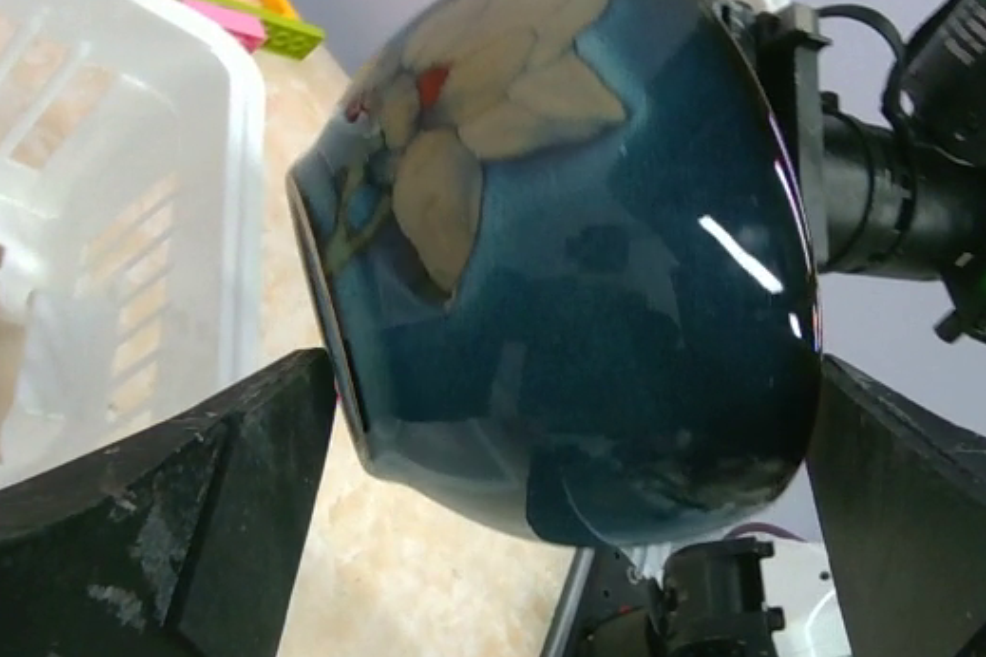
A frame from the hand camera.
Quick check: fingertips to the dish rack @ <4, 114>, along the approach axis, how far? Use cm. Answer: 20.9 centimeters
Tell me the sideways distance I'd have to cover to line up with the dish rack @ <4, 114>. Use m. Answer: 0.252 meters to the left
